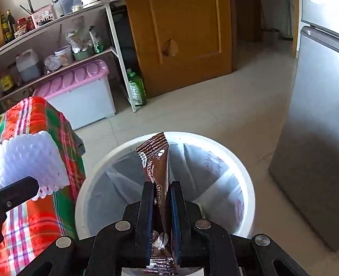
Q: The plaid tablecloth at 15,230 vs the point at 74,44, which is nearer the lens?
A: Closer: the plaid tablecloth at 15,230
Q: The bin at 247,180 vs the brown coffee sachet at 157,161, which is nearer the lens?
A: Closer: the brown coffee sachet
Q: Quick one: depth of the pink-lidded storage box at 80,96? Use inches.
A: The depth is 41 inches.
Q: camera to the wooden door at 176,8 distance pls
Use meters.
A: It's 1.03 meters away.
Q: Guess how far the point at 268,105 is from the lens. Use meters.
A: Estimated at 1.16 meters.
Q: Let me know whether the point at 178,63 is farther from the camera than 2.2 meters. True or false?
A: False
